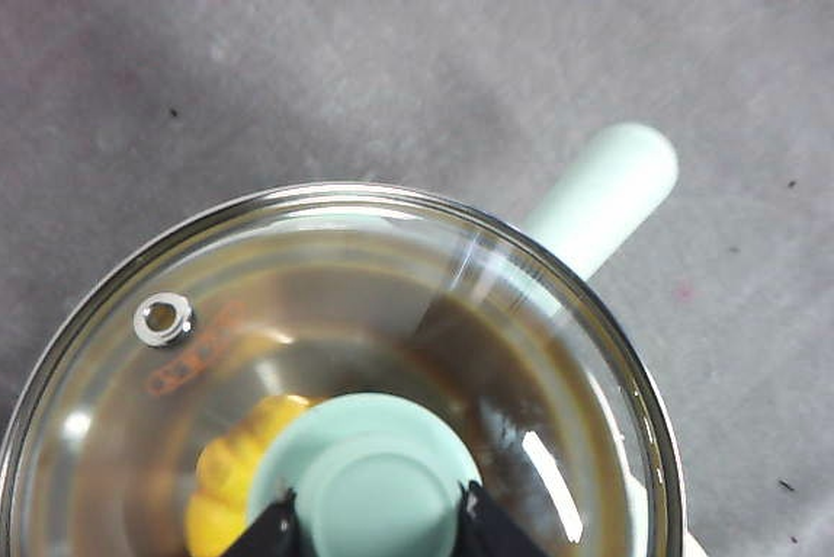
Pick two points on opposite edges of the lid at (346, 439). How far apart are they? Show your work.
Real span ≈ 15.3 cm
Opposite edges: (6, 439), (670, 439)
Apparent span = 670 - 6 = 664 px
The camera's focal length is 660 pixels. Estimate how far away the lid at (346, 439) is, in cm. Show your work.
Distance = focal length · real span / apparent span = 660 · 15.3 / 664 = 15.2 cm
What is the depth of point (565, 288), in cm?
16.4
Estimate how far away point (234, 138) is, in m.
0.325
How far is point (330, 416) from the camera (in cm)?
12.6
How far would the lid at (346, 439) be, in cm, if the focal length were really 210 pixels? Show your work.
Distance = focal length · real span / apparent span = 210 · 15.3 / 664 = 4.8 cm
